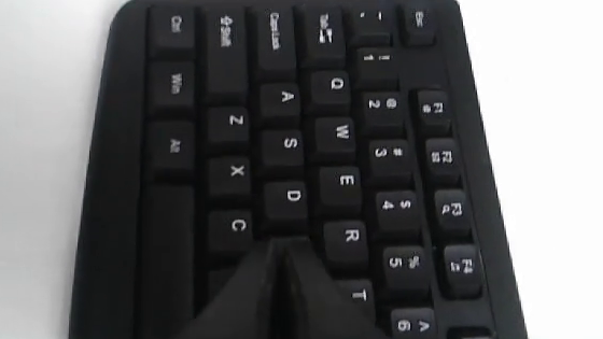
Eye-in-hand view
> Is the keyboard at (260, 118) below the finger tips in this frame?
no
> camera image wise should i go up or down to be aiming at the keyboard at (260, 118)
up
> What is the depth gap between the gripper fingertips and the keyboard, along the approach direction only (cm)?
approx. 8.2 centimetres
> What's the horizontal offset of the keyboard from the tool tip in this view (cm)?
left 0.5 centimetres
